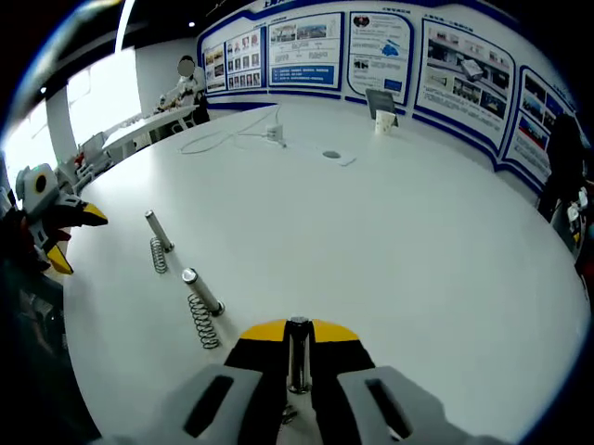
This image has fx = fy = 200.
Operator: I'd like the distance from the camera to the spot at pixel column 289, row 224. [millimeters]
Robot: 238 mm
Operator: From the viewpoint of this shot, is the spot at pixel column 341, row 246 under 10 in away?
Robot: yes
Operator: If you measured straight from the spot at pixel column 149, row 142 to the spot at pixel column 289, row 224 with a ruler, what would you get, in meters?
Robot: 4.481 m
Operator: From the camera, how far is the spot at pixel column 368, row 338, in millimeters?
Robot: 138 mm
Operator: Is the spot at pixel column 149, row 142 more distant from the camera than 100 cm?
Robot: yes
